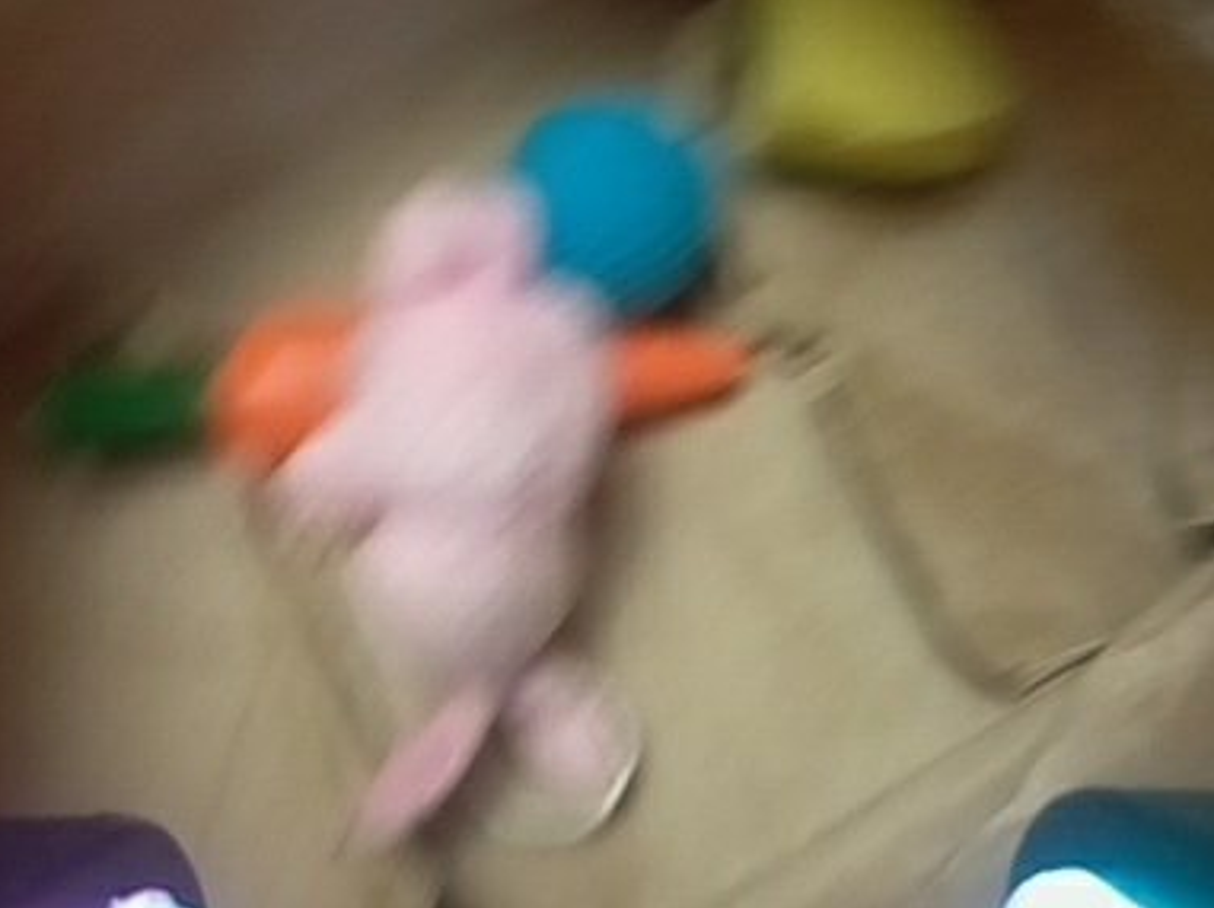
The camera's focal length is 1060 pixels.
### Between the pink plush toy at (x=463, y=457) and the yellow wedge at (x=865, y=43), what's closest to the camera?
The pink plush toy is nearer the lens.

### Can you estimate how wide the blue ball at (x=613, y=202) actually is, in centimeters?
3.3 centimeters or so.

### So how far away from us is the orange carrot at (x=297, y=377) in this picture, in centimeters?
The orange carrot at (x=297, y=377) sits about 18.2 centimeters away.

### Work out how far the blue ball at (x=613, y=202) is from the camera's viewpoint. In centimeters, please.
Close to 17.7 centimeters.

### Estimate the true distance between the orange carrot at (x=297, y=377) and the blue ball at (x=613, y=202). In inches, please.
2.4 inches or so.

